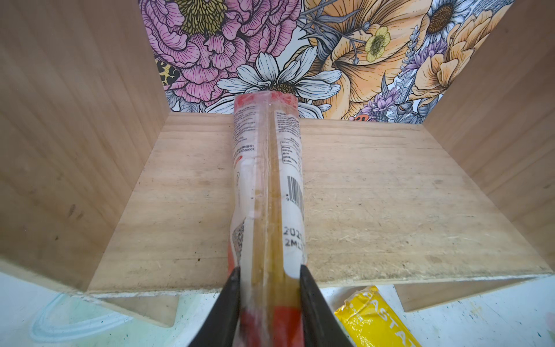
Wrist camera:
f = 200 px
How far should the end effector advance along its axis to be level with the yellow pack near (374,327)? 9.4 cm.
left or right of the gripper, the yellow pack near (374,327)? Right.
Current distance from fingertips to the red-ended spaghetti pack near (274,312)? 1.6 cm.
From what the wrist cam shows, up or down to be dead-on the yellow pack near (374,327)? Down.
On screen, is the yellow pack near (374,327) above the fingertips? No.
